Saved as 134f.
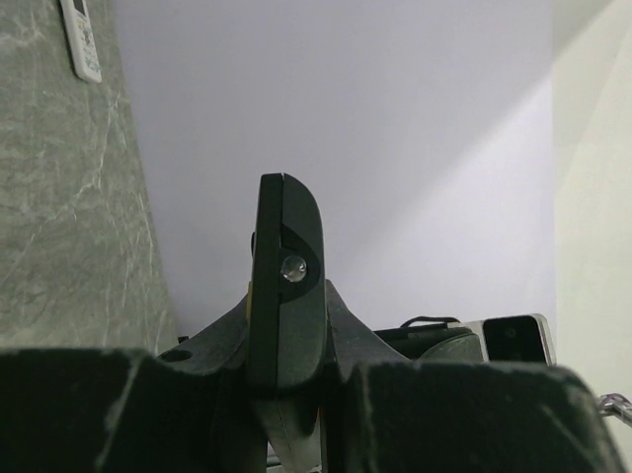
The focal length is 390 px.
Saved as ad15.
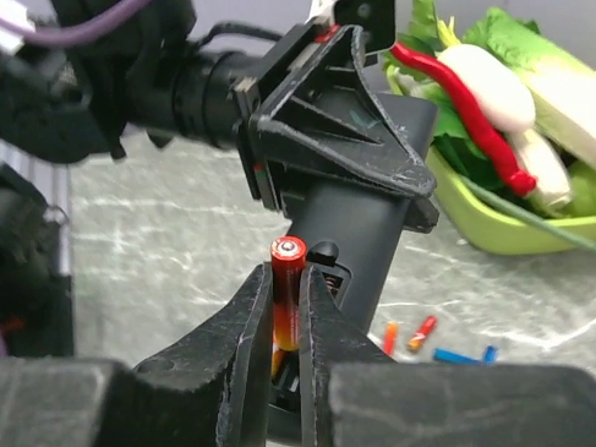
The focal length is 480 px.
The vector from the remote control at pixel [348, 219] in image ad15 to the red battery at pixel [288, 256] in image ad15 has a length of 0.068 m.
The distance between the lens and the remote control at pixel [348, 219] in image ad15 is 0.202 m.
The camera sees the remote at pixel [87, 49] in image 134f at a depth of 0.549 m.
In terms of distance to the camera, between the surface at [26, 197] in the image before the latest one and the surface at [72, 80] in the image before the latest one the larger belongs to the surface at [72, 80] in the image before the latest one.
